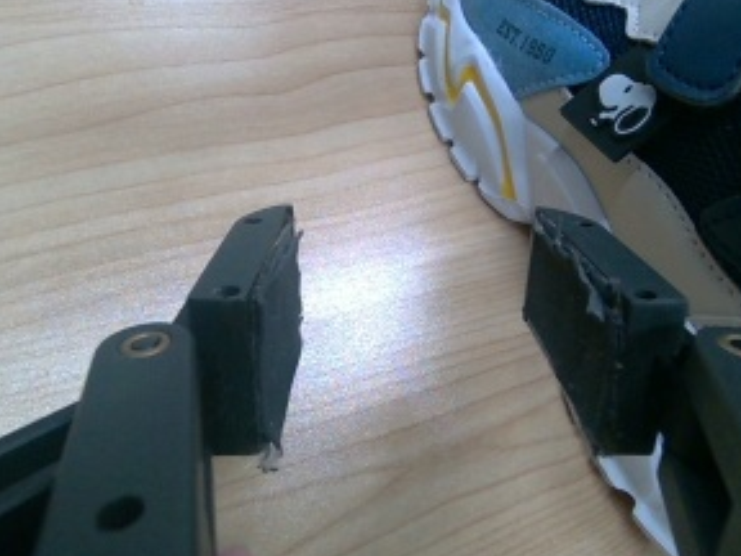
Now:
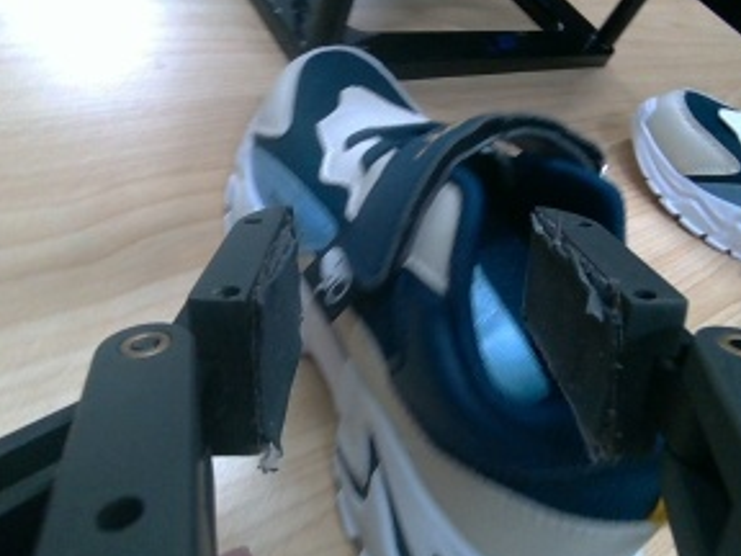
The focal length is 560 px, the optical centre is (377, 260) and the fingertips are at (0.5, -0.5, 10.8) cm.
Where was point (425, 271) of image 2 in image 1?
out of view
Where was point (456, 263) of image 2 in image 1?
out of view
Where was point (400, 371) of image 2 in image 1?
[733, 218]
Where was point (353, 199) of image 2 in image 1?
[633, 19]
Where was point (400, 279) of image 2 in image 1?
out of view
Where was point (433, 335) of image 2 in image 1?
out of view
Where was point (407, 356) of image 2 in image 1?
out of view
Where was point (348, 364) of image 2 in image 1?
[608, 225]
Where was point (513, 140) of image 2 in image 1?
out of view
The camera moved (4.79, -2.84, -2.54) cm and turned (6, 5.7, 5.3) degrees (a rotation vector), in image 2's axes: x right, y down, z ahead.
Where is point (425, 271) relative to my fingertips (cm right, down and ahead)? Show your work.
Match in image 1: out of view, so can't triangulate
Depth by eye: about 12.9 cm
Right of the camera = (x - centre x) * depth / focal length = (425 - 377) * 12.9 / 560 = 1.1 cm
Down from the camera = (y - centre y) * depth / focal length = (271 - 260) * 12.9 / 560 = 0.3 cm
From the fingertips = (right, down, depth) - fingertips = (1.1, 0.3, 12.9) - (0.5, -0.5, 10.8) = (0.6, 0.8, 2.1) cm
If I closed now, would that point be between the fingertips? no
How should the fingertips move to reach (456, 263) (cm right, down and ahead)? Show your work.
Match in image 1: out of view, so can't triangulate
Depth by eye: about 12.1 cm
Right of the camera = (x - centre x) * depth / focal length = (456 - 377) * 12.1 / 560 = 1.7 cm
Down from the camera = (y - centre y) * depth / focal length = (263 - 260) * 12.1 / 560 = 0.1 cm
From the fingertips = (right, down, depth) - fingertips = (1.7, 0.1, 12.1) - (0.5, -0.5, 10.8) = (1.2, 0.6, 1.3) cm
If I closed now, would that point be between the fingertips? maybe
